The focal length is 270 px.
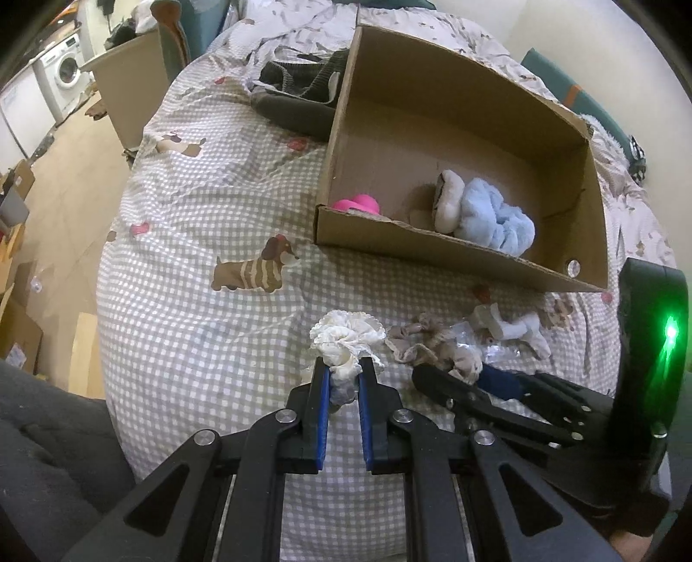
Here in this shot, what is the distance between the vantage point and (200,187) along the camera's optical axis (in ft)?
0.70

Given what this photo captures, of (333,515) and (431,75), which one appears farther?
(431,75)

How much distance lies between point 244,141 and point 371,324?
246 millimetres

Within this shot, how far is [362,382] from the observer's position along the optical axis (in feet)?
0.33

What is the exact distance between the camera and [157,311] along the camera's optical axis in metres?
0.17

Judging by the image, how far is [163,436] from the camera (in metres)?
0.13

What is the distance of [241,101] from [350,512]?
0.45 meters

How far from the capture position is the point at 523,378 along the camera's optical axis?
13.8 centimetres

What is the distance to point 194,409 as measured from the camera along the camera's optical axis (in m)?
0.14

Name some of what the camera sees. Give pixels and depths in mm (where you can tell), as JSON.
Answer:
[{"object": "cardboard box", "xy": [447, 129], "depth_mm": 251}, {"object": "cream lace scrunchie", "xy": [347, 340]}, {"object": "washing machine", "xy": [65, 78]}]

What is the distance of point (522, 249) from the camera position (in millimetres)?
206

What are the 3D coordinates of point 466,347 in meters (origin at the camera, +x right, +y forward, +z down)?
(0.096, 0.190, 0.042)

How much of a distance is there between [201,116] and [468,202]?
0.34 m

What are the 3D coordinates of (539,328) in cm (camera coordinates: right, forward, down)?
(19.9, 21.5, 3.5)

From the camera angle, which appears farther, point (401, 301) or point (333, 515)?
point (401, 301)

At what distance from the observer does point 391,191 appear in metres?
0.24

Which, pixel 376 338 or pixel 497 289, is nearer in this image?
pixel 376 338

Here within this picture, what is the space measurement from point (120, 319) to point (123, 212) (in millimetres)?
139
